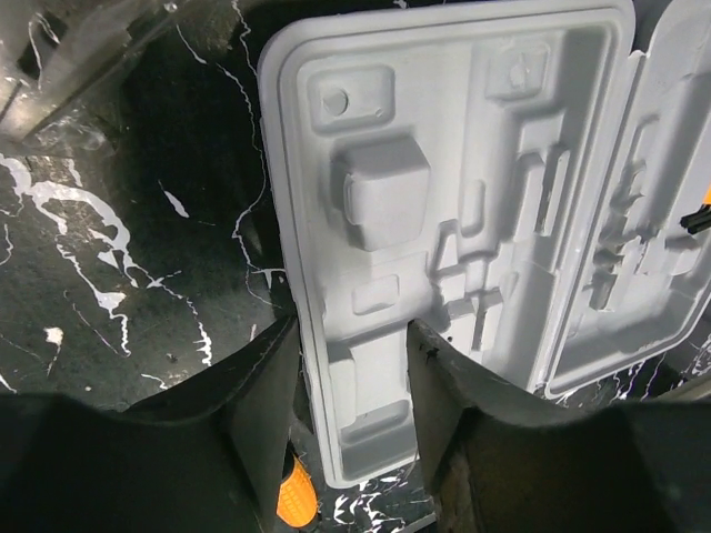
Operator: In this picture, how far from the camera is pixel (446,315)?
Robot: 7.4 in.
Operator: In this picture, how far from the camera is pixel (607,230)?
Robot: 8.3 in.
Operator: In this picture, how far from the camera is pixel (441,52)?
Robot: 5.3 in.
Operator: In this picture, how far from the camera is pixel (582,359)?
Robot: 10.0 in.
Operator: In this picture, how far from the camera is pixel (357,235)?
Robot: 5.7 in.
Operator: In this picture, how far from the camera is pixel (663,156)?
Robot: 7.8 in.
